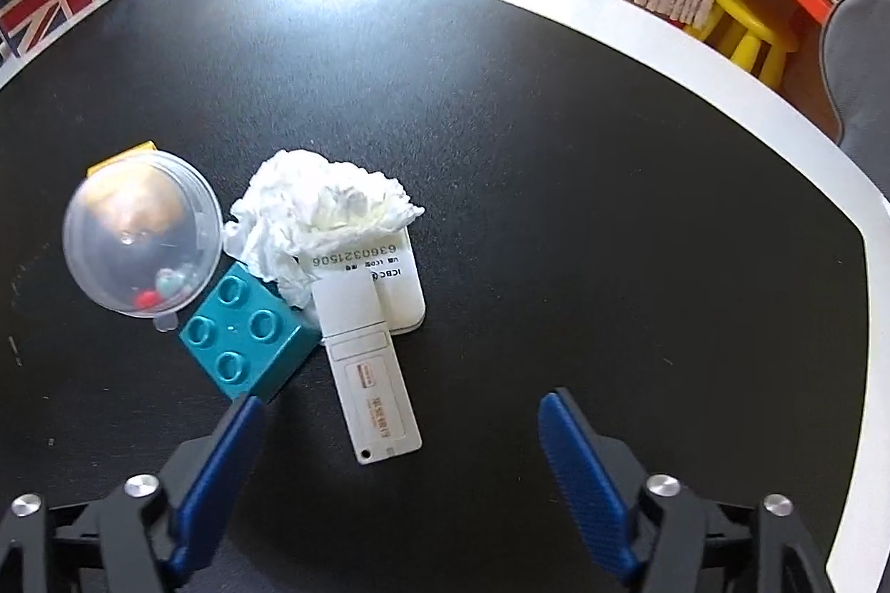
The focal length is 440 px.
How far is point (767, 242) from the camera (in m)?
0.163
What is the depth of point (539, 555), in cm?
11.3
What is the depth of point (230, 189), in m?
0.173
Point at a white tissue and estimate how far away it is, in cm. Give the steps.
Location: (306, 204)
Endpoints: (245, 265), (365, 170)
Size in pixels = sqrt((365 - 245)^2 + (265 - 170)^2) = 153 px
Actual size: about 4.6 cm
Depth = focal length * actual size / size in pixels = 440 * 4.6 / 153 = 13.2 cm
